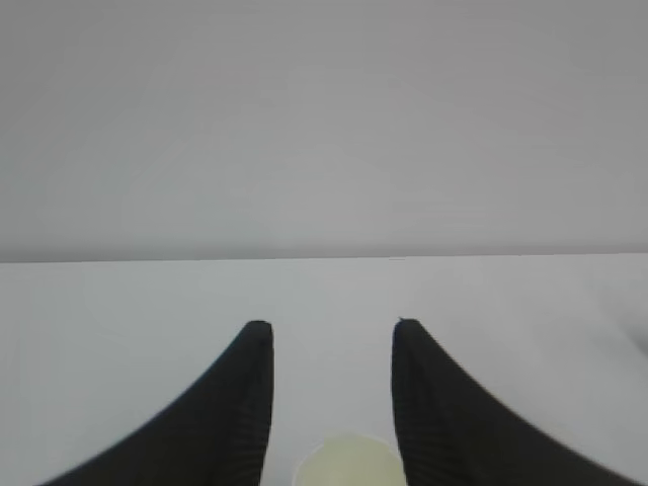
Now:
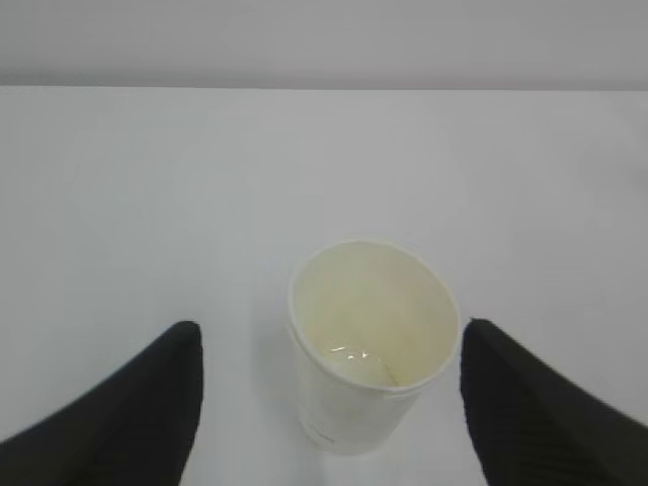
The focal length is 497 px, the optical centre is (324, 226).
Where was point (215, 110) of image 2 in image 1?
[230, 285]
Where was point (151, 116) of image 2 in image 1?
[177, 292]
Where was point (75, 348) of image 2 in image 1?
out of view
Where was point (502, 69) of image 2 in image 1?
[474, 243]
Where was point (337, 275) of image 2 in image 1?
[328, 467]
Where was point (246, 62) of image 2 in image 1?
[258, 239]
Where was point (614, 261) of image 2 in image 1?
[569, 435]
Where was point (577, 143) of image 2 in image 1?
[539, 315]
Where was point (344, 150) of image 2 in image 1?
[339, 323]
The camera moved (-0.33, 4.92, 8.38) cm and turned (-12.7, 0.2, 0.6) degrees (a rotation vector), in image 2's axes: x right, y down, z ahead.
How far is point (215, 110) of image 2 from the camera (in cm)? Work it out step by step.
In image 1: (230, 285)
Lens distortion: small
Without the rotation = (230, 285) rotated by (12.7, -0.2, -0.6) degrees = (228, 175)
Parallax in y = 175 − 110 = 65 px
Pixels from centre = 175 − 226 = -51 px
Depth = (focal length × move down − pixels from centre × move ahead) / parallax = (497 × 4.92 − (-51) × 8.38) / 65 = (2445.24 − (-427.38)) / 65 = 2872.62 / 65 = 44.2 cm
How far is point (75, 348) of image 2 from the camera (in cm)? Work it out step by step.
In image 1: out of view, so can't triangulate
Depth ≈ 26.0 cm
